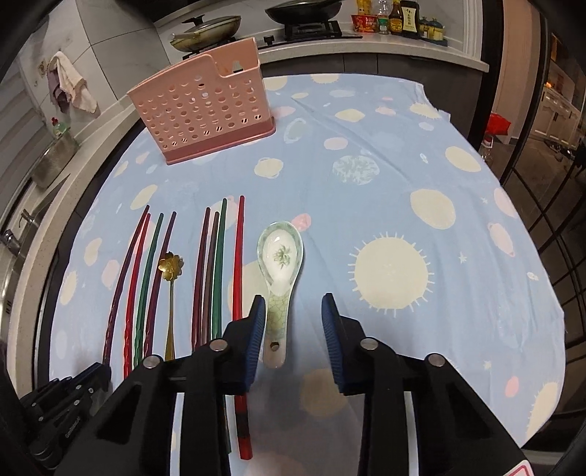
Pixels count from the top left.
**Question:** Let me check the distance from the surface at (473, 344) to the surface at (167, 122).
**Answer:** 16.6in

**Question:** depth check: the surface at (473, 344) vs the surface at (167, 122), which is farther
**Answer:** the surface at (167, 122)

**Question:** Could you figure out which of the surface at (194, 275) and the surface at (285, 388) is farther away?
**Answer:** the surface at (194, 275)

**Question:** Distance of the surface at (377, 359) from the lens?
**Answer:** 2.7in

